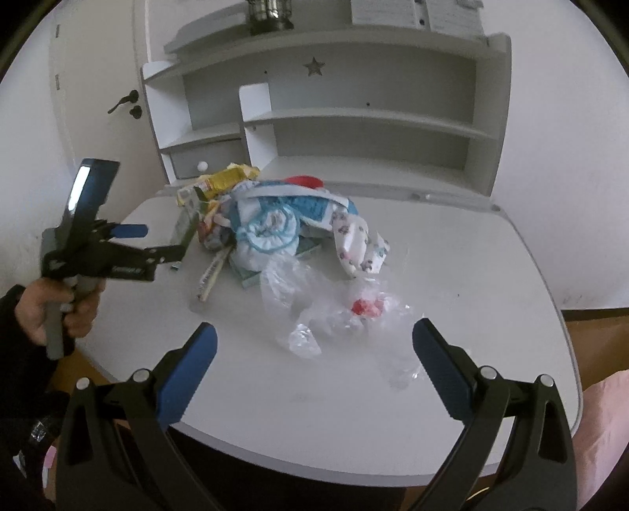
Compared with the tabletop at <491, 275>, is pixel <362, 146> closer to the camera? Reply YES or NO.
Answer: NO
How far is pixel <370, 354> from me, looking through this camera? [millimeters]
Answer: Roughly 187 millimeters.
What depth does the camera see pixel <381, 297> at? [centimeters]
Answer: Depth: 18.9 centimeters.
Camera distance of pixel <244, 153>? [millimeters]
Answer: 437 millimeters from the camera.
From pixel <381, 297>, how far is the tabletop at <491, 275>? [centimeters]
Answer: It comes to 16.8 centimeters.
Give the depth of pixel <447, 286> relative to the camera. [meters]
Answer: 0.232 meters, roughly.
